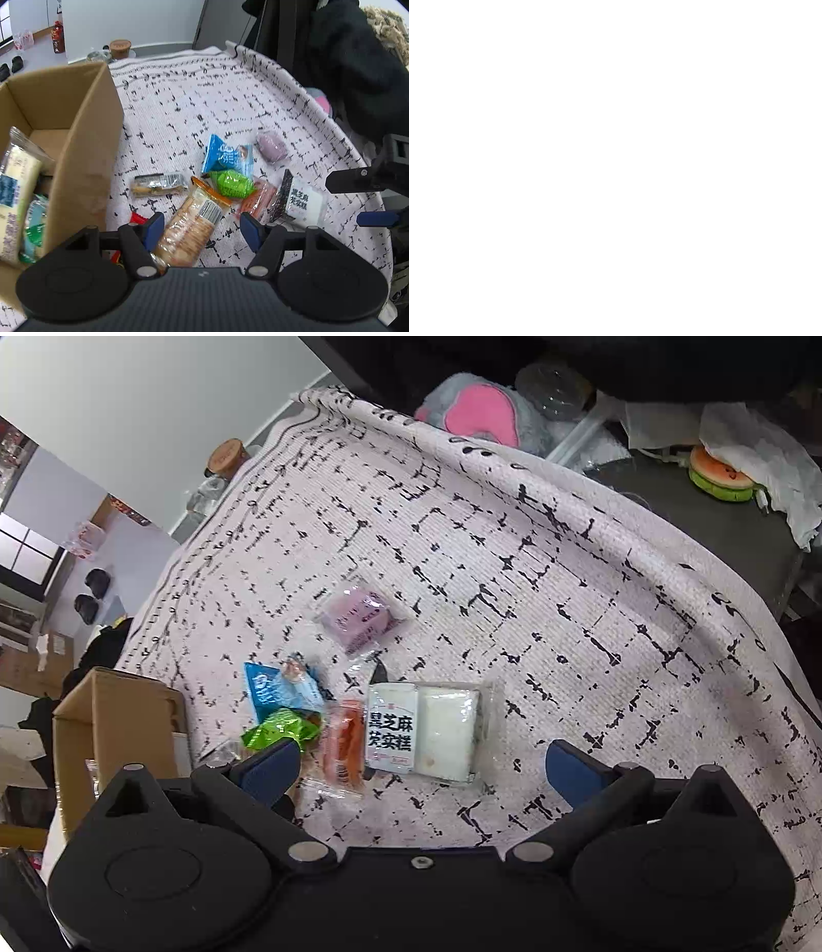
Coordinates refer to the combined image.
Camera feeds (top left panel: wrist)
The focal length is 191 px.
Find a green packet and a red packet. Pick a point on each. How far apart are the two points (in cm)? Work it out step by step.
Green packet: at (231, 183), depth ≈ 19.1 cm
Red packet: at (136, 218), depth ≈ 16.7 cm
Gap across the image ≈ 9.7 cm
Depth gap = 19.1 - 16.7 = 2.4 cm
Distance = √(gap across the image² + depth gap²) = √(9.7² + 2.4²) = 10.0 cm
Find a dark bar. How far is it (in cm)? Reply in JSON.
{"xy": [158, 183], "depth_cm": 18.1}
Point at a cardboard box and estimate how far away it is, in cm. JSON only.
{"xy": [84, 142], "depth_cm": 11.3}
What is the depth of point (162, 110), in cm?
24.8
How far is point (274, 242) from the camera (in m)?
0.079
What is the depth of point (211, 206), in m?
0.178
